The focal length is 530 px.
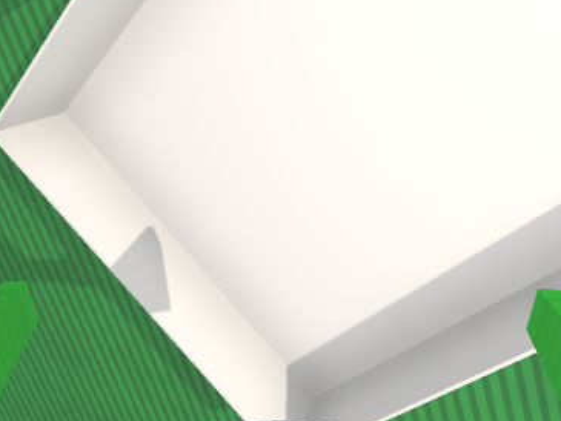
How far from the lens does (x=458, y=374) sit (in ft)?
0.792

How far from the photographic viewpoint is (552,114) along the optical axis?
23.0 centimetres

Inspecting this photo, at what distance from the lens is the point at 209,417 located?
389mm

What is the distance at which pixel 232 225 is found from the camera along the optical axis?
0.315 meters

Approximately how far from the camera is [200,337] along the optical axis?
0.999 ft

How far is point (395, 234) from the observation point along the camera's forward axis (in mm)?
278

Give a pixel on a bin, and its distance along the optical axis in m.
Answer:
[414,99], 0.249 m
